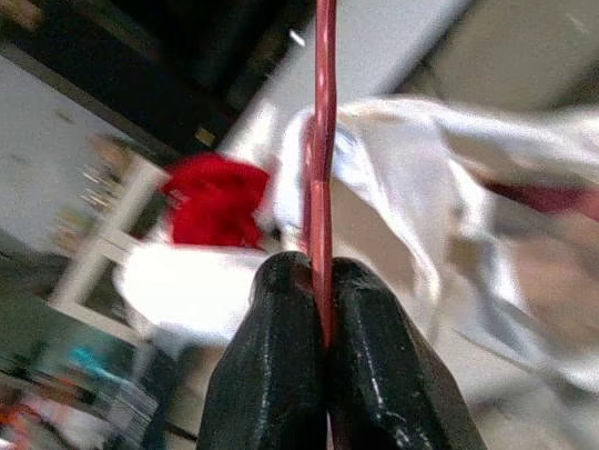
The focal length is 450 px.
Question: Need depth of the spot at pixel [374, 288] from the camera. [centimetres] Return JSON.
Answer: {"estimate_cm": 7.5}

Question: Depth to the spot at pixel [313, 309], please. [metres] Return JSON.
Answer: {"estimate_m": 0.072}

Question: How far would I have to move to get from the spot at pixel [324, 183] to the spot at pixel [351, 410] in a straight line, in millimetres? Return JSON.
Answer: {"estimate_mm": 40}

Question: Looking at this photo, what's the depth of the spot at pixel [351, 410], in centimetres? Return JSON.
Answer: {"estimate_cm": 6.2}

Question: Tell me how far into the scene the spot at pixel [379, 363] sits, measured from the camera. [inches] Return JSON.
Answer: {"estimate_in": 2.5}

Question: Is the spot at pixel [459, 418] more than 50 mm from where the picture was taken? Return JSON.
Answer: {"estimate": true}

